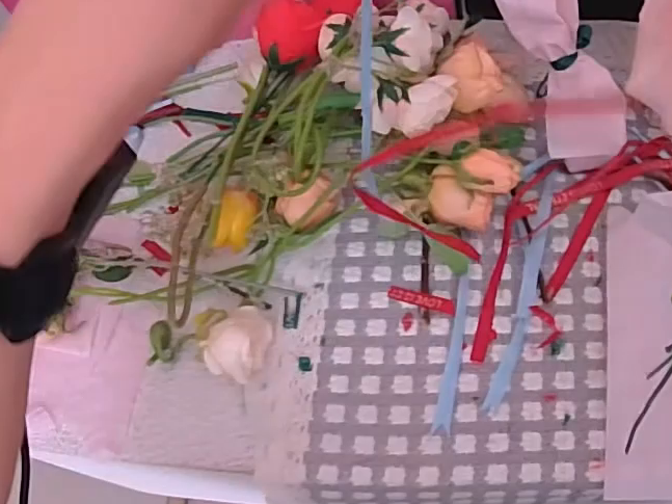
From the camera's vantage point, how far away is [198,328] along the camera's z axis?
422 mm

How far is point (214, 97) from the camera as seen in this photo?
0.555 m

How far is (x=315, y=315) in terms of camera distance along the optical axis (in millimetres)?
441

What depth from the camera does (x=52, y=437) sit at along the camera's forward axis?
440 mm

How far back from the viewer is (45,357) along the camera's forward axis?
46.5 centimetres

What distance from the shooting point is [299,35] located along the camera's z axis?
47.0 cm

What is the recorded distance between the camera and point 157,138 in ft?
1.824

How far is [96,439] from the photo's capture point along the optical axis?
0.436 metres

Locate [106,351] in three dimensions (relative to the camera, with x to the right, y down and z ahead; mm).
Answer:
(-175, 73, 460)

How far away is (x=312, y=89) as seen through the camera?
1.319ft

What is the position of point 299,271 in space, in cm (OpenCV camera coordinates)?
(-2.6, 1.4, 45.9)
